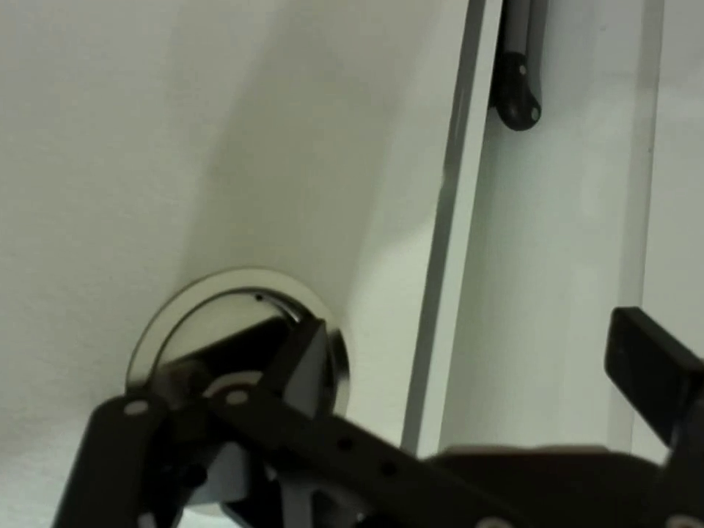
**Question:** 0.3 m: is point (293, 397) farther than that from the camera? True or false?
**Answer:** false

